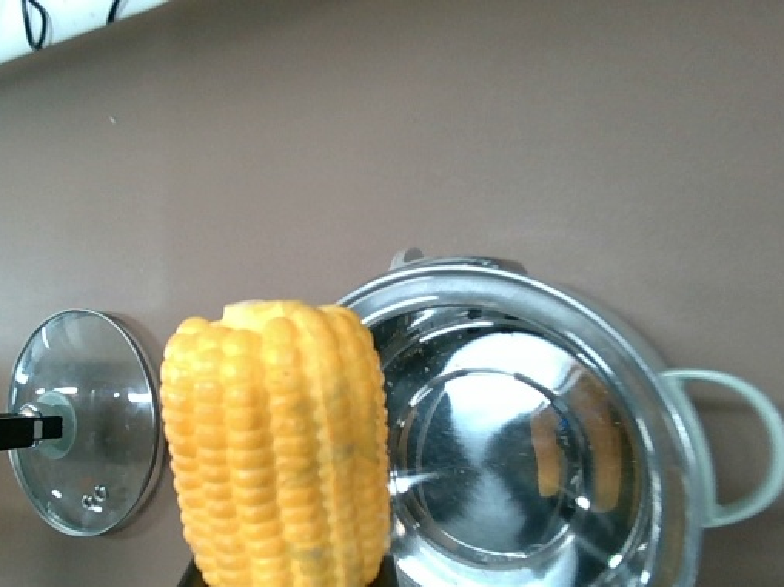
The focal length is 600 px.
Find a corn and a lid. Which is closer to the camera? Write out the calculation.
Corn: at (270, 392), depth ~ 12.2 cm
Lid: at (82, 373), depth ~ 62.8 cm
Comparison: 12.2 < 62.8
Answer: corn
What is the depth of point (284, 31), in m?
0.51
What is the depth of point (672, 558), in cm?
25.6
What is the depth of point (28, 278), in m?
0.69
